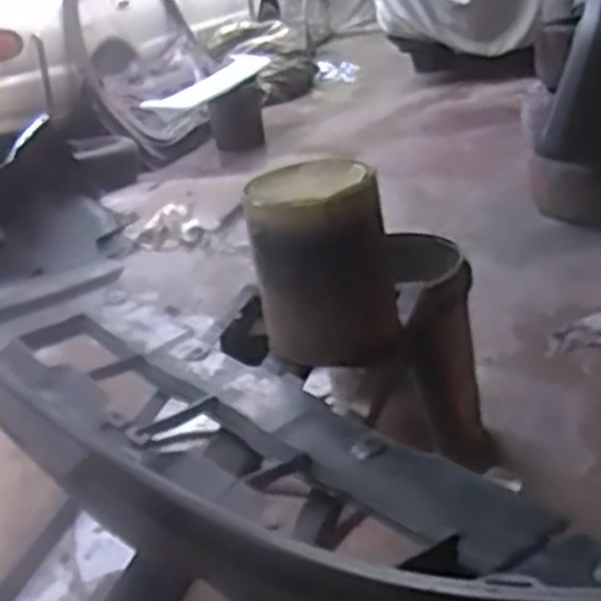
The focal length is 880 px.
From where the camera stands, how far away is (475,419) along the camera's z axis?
159.5 centimetres

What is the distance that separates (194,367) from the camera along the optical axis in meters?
1.085

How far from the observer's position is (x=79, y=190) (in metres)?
1.604

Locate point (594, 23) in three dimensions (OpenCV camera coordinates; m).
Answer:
(0.776, -0.737, 2.363)

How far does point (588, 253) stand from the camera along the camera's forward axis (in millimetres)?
2391

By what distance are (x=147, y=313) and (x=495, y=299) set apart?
1123 millimetres

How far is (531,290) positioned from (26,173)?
3.956 ft

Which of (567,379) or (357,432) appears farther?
(567,379)

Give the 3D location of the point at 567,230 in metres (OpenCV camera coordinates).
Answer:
(0.726, -0.198, 2.515)

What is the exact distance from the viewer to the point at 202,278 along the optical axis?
266.8 cm

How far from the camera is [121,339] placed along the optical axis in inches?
45.75

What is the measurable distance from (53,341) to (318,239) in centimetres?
37.6

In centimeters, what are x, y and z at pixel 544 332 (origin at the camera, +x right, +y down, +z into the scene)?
(53.0, 6.3, 203.5)

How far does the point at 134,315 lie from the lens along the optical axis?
123.5cm

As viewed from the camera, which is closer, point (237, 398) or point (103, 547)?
point (237, 398)

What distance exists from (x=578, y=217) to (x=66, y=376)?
1799 mm

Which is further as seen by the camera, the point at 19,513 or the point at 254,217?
the point at 19,513

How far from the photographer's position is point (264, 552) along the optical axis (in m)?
0.557

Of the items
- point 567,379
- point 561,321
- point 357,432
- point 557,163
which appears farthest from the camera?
point 557,163

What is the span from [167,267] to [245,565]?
2.146 metres

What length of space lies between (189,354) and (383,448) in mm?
324

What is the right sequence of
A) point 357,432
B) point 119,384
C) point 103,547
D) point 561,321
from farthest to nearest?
point 561,321
point 103,547
point 119,384
point 357,432

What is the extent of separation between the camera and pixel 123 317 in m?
1.224
